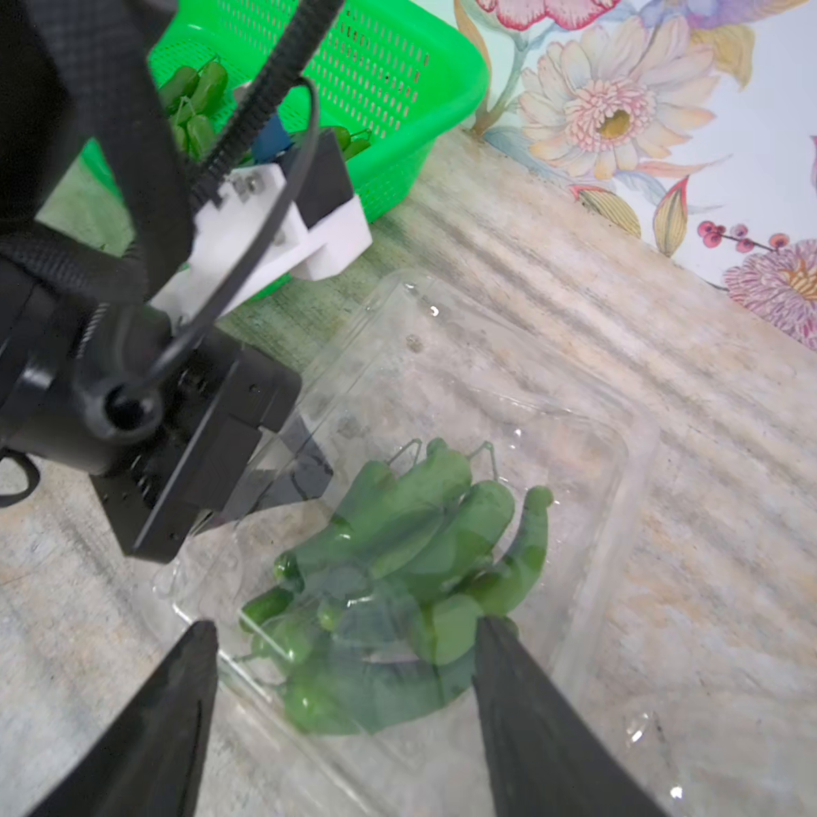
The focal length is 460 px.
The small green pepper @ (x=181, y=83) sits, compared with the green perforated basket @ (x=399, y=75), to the left in the photo.
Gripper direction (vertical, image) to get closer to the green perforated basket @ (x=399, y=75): up.
